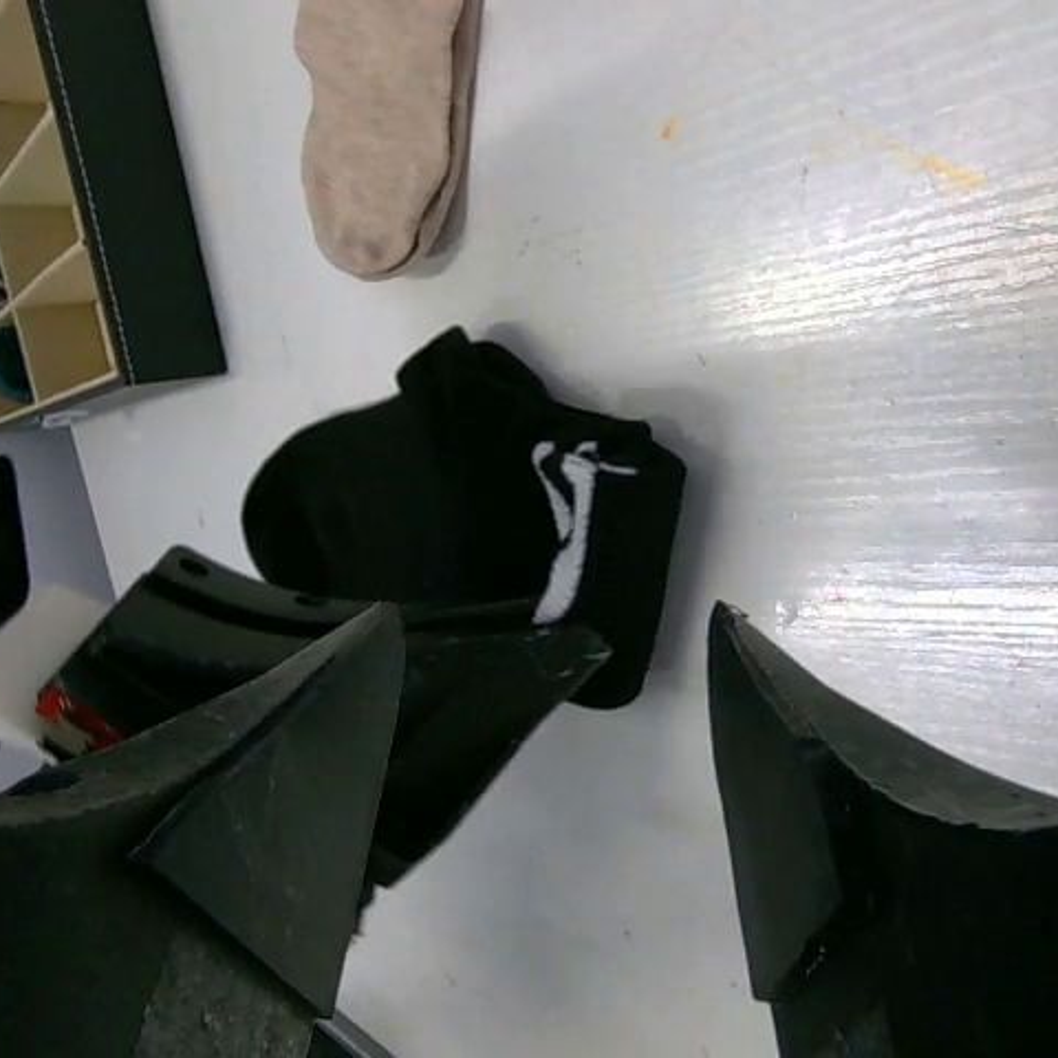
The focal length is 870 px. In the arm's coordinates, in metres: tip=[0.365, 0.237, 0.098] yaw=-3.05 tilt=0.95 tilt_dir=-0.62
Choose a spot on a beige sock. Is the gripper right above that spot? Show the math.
Beige sock: pixel (391, 65)
Going straight down, the gripper lands at: (826, 526)
Gap right in the picture ≈ -0.153 m
Gap up in the picture ≈ 0.116 m
Picture right, in the arm's axes = (cos(yaw), sin(yaw)) = (cos(-3.05), sin(-3.05)) = (-0.996, -0.091)
Picture up, in the arm's axes = (-sin(yaw), cos(yaw)) = (0.091, -0.996)
Move = gap right · picture right + gap up · picture up = -0.153 · (-0.996, -0.091) + 0.116 · (0.091, -0.996) = (0.163, -0.102) m
New position = tip + move = (0.365, 0.237) + (0.163, -0.102) = (0.528, 0.135) m
Length of the move = √(0.163² + (-0.102)²) = 0.192 m
Lined up (within 0.02 m)? 0.192 ≥ 0.02, so no
